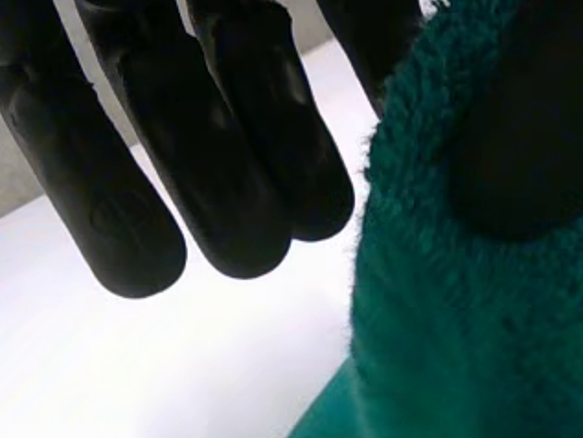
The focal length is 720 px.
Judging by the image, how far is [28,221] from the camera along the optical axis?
0.623 meters

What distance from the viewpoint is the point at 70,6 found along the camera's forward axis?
63.6cm

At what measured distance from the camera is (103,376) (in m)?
0.341

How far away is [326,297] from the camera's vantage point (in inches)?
12.44

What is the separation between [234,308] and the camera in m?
0.342

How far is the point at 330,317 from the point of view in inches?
11.92

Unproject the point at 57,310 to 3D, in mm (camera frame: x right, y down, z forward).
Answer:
(-137, 54, 430)

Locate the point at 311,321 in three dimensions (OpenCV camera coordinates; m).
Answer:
(0.009, 0.044, 0.305)

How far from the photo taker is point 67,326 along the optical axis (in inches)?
15.93

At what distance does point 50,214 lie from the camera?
1.992 ft

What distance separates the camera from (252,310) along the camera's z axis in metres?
0.333
